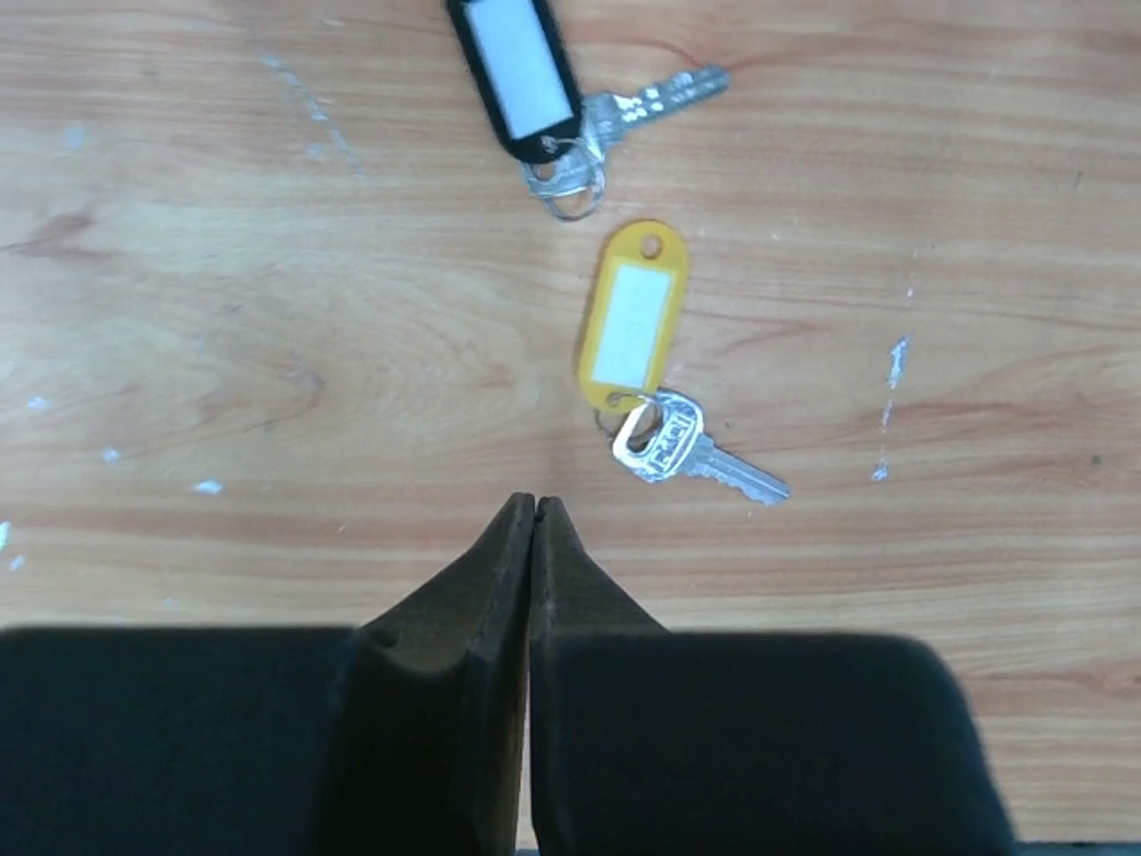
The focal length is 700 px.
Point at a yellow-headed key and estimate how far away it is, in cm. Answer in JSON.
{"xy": [644, 268], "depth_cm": 17.3}
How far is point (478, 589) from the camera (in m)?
0.093
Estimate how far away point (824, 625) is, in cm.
21.6
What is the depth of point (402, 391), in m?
0.184
